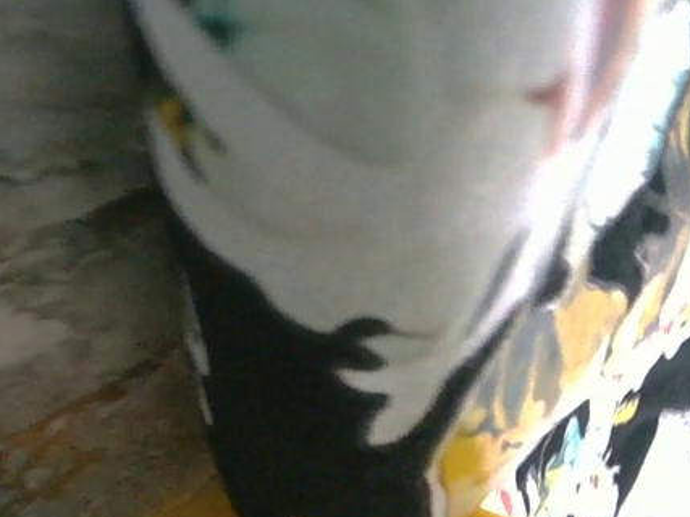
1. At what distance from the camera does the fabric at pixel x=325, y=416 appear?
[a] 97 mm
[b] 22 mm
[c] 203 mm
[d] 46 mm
[d]
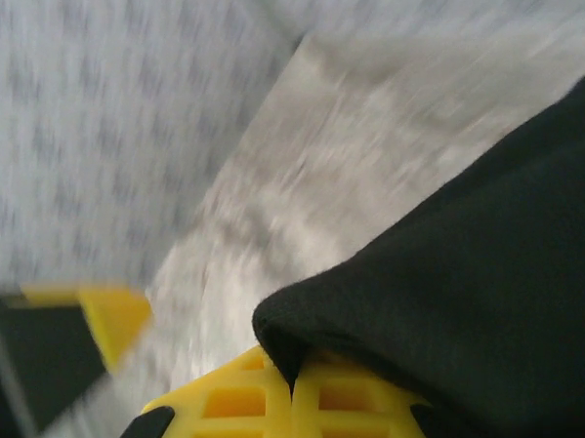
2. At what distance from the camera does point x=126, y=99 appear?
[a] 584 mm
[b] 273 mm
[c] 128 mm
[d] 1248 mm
[a]
